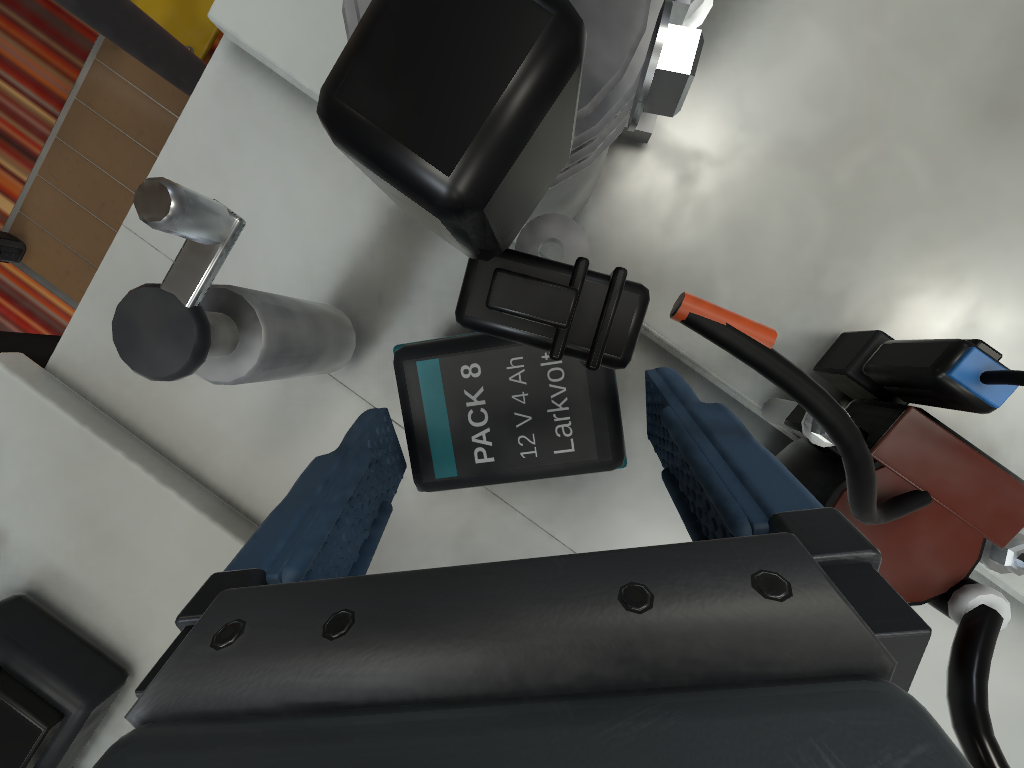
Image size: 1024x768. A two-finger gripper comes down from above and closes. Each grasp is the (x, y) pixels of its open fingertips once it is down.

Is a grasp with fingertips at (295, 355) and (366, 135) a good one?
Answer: No

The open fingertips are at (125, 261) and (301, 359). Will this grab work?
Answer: Yes

